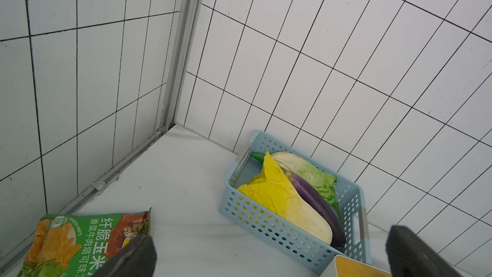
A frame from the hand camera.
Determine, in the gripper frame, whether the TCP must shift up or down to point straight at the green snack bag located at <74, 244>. Down.
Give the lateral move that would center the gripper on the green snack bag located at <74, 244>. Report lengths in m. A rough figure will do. 0.24 meters left.
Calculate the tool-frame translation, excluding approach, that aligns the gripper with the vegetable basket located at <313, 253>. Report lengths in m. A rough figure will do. 0.10 meters right and 0.32 meters down.
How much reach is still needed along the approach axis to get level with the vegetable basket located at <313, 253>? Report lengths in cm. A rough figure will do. 21 centimeters.
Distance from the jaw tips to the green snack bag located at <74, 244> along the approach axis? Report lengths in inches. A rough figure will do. 5 inches.
